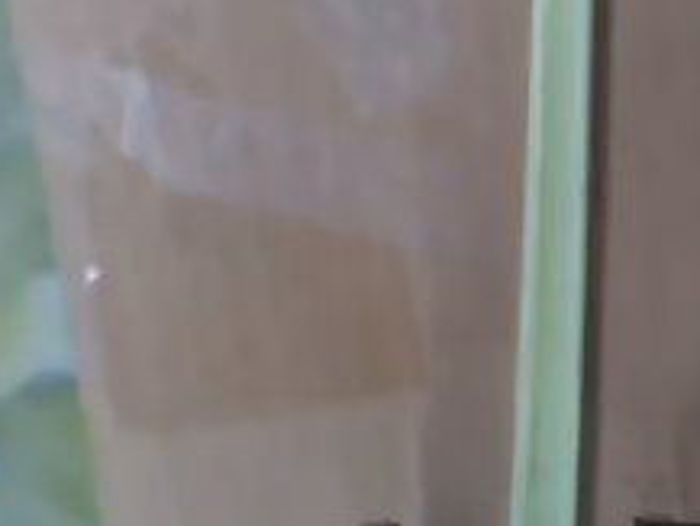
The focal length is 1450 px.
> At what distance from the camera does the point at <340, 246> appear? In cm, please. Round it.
That's 28 cm.
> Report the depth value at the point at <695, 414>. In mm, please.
274 mm or so.
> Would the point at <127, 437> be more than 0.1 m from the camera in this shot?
yep
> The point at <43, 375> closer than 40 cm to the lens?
yep
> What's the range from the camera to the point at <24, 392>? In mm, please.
About 294 mm.
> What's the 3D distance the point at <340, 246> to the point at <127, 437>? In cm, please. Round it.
My estimate is 5 cm.
